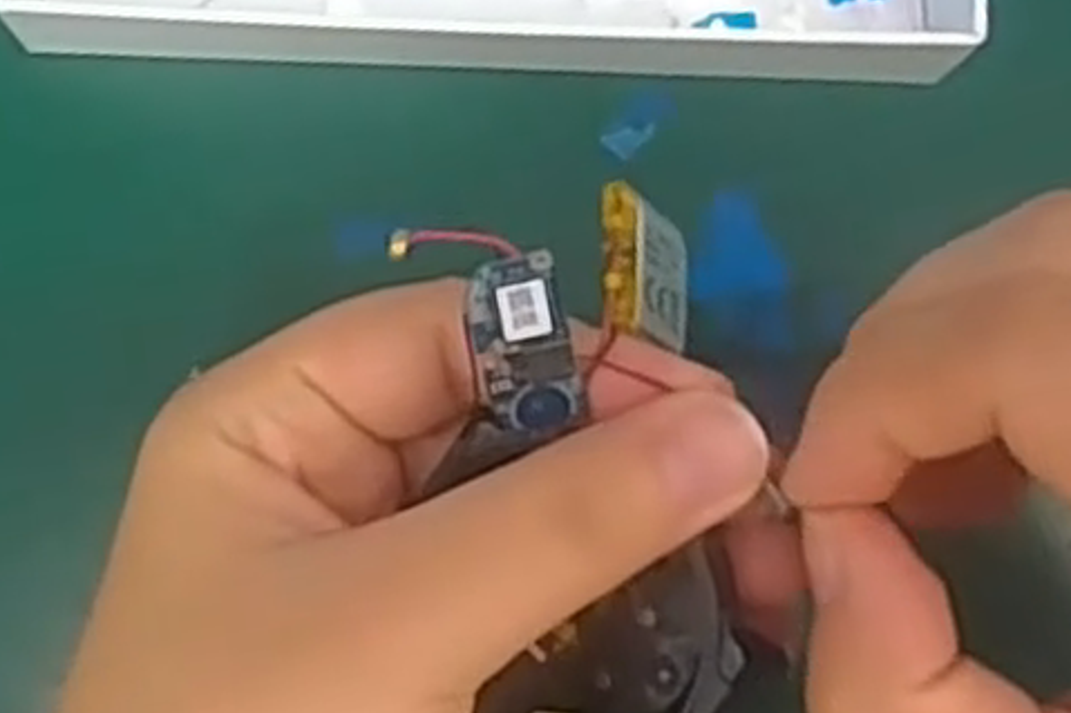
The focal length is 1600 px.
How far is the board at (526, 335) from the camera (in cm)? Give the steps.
Opposite edges: (495, 256), (546, 441)
Physical span ≈ 2.5 cm
Span in the image = √((546 - 495)² + (441 - 256)²) = 192 px
Depth = focal length · physical span / span in the image = 1600 · 2.5 / 192 = 20.8 cm
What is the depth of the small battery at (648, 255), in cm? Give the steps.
Opposite edges: (629, 181), (632, 338)
Physical span ≈ 2.2 cm
Span in the image = √((632 - 629)² + (338 - 181)²) = 157 px
Depth = focal length · physical span / span in the image = 1600 · 2.2 / 157 = 22.4 cm
